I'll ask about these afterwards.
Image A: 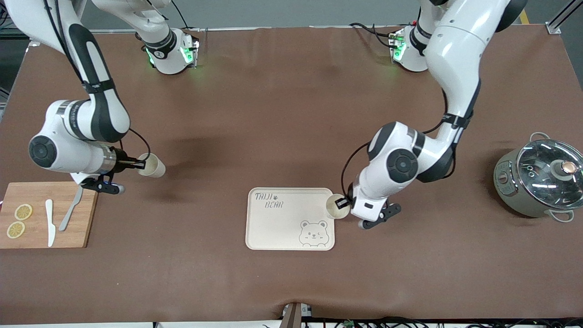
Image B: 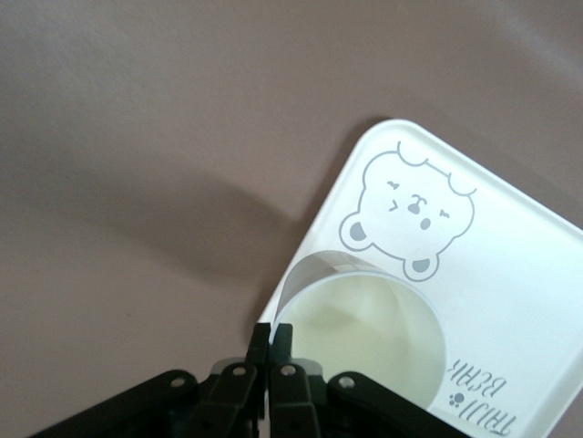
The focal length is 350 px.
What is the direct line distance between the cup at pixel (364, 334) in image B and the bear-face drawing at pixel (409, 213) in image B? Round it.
About 0.11 m.

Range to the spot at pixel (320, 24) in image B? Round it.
About 0.24 m.

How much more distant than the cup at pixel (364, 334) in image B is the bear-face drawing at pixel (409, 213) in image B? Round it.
About 0.06 m.

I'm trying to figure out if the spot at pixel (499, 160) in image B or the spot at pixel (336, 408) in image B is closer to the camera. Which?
The spot at pixel (336, 408) in image B.

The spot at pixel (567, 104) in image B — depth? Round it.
About 0.28 m.

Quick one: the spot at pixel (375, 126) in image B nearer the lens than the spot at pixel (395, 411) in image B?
No.

